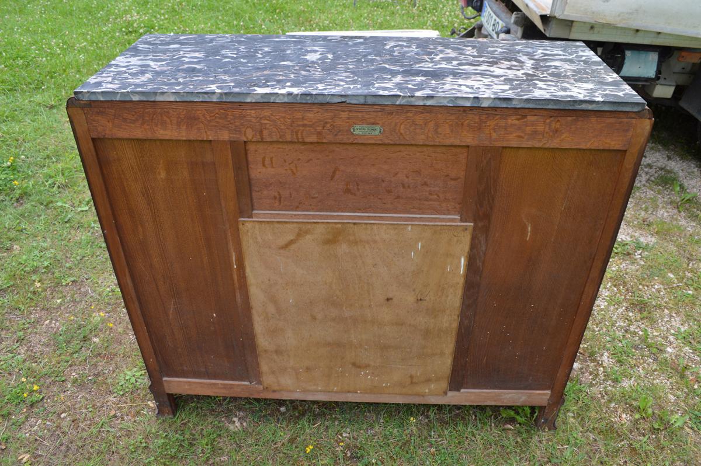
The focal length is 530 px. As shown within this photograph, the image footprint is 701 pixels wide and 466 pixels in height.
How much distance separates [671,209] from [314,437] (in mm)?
3277

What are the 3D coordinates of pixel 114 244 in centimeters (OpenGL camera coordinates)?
(-87, -4, -194)

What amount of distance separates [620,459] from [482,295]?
107cm

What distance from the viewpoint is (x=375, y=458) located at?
2346mm

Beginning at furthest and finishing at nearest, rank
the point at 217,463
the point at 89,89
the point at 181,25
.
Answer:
the point at 181,25
the point at 217,463
the point at 89,89

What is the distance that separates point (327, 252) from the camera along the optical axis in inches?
76.0

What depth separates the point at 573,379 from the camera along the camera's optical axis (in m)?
2.68

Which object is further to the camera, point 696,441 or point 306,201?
point 696,441

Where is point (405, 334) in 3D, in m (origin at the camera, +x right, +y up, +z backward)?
(0.22, -0.42, -2.15)

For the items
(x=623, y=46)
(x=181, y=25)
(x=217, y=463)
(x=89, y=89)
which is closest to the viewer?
(x=89, y=89)

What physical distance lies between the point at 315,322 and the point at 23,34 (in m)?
6.65

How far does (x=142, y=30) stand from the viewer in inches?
269

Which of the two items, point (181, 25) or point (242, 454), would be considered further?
point (181, 25)

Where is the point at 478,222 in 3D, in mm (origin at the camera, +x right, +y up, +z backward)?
(446, 38, -1843)

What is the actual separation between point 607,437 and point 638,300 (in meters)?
1.10

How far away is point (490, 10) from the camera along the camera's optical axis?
5211 millimetres

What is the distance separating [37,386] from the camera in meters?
2.63

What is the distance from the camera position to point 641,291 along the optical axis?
3.28 meters

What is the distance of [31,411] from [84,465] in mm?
466

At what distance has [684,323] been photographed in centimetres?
305

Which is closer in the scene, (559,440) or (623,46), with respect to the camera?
(559,440)

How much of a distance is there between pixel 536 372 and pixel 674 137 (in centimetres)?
377

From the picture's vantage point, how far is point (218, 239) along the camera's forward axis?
6.35ft
